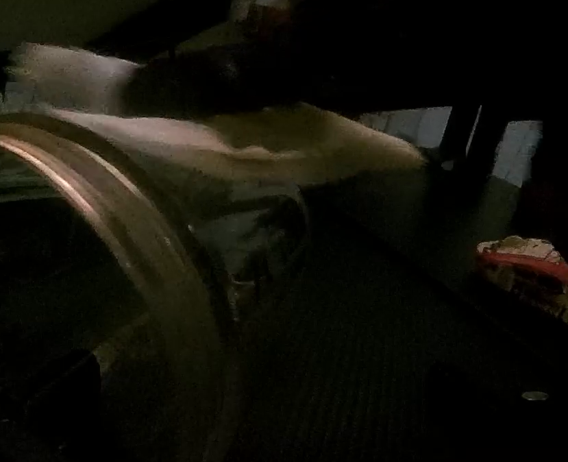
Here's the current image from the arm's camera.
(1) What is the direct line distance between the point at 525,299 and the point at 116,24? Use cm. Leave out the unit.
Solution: 52
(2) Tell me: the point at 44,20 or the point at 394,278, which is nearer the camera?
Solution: point at 394,278
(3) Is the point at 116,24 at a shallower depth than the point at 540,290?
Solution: nope
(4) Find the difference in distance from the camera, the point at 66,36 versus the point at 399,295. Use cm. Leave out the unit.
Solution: 23
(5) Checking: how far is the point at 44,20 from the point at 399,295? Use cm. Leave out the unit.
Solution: 49
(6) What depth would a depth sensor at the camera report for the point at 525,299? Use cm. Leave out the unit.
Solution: 32
